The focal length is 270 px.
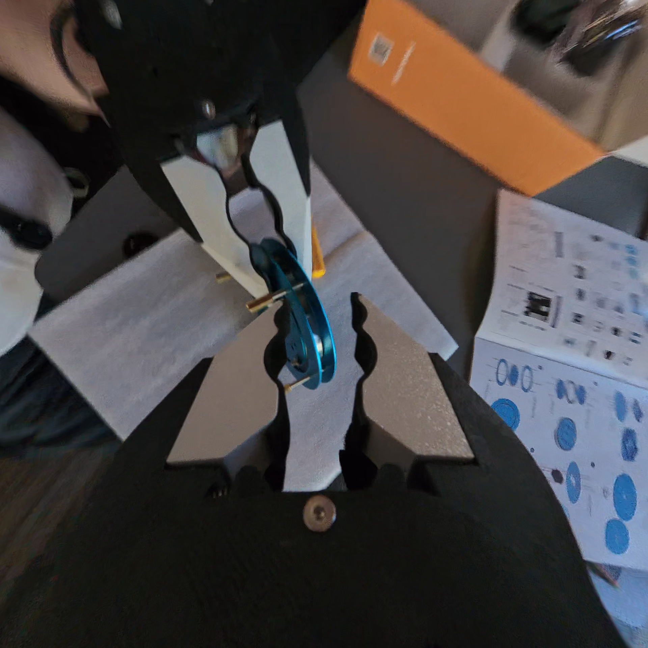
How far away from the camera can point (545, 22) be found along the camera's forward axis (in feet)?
0.940

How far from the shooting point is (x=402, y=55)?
0.282 meters

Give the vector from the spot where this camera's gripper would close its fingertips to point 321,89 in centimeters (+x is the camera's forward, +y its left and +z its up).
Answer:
(16.8, 0.2, 26.4)

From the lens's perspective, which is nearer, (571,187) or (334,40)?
(334,40)

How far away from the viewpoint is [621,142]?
0.284 meters

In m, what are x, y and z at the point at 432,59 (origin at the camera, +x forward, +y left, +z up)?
(0.274, -0.109, 0.266)

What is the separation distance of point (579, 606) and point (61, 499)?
46.25 inches

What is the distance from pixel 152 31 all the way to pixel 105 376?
0.789 ft

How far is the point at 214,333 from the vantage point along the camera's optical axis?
26.1 cm

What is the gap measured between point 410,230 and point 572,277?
0.714ft

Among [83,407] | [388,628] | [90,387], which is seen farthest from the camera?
[83,407]

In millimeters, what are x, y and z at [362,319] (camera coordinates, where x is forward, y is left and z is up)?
(117, -17, 2)

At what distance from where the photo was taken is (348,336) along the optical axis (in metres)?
0.287

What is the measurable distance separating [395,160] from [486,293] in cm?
19.6

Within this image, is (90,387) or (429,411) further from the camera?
(90,387)

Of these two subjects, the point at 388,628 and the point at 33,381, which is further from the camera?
the point at 33,381

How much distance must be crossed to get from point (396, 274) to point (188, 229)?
22.3 centimetres

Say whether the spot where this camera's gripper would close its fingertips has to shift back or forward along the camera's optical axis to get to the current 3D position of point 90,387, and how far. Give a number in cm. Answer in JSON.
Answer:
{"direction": "forward", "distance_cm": 8.2}

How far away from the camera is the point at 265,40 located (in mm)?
132

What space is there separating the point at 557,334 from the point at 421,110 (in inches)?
12.43

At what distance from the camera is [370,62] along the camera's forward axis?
0.990 feet

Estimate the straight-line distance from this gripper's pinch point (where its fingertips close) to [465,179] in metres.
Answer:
0.319

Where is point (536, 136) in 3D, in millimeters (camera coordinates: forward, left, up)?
(294, -230, 203)

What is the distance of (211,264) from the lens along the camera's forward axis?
269mm

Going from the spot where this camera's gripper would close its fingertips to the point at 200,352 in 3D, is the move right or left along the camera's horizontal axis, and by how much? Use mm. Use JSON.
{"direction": "left", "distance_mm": 115}

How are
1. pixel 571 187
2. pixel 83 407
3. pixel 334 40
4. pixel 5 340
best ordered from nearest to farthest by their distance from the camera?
pixel 5 340, pixel 334 40, pixel 83 407, pixel 571 187

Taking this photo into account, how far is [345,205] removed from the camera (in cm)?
30.8
